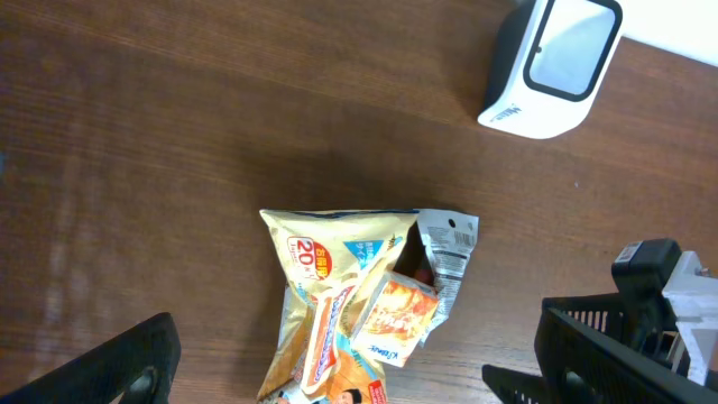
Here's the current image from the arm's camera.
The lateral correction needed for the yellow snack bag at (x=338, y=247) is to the left.
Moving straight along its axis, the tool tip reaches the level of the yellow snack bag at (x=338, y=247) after 0.170 m.
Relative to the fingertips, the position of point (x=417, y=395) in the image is lower.
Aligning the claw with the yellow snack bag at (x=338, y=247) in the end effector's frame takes 0.017 m left and 0.084 m down.
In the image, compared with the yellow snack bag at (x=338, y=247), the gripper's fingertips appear lower.
